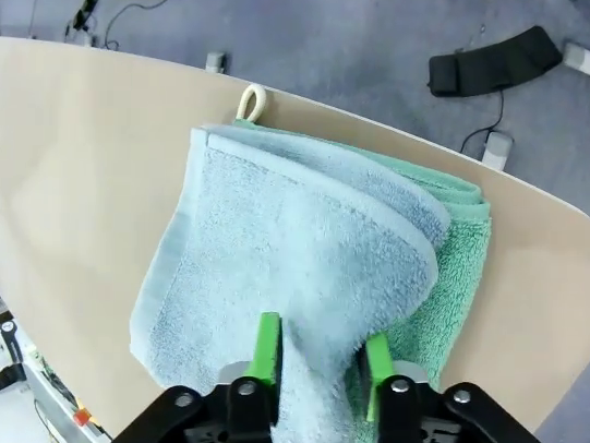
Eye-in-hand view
the spot at x=492, y=291 depth estimate ... 18.9cm
nearer of the green towel at x=448, y=264 and the spot at x=85, y=4 ... the green towel at x=448, y=264
the blue-grey towel at x=283, y=286 distance to camera ... 17.6cm
the spot at x=98, y=414 z-depth ... 56.0cm
nearer item, the spot at x=484, y=241 vs the spot at x=280, y=54 ... the spot at x=484, y=241
depth to the spot at x=422, y=148 ... 19.6cm
depth of the spot at x=271, y=8 ... 118.9cm
spatial distance the green towel at x=448, y=264 to the blue-grey towel at x=283, y=286 ... 7.6cm
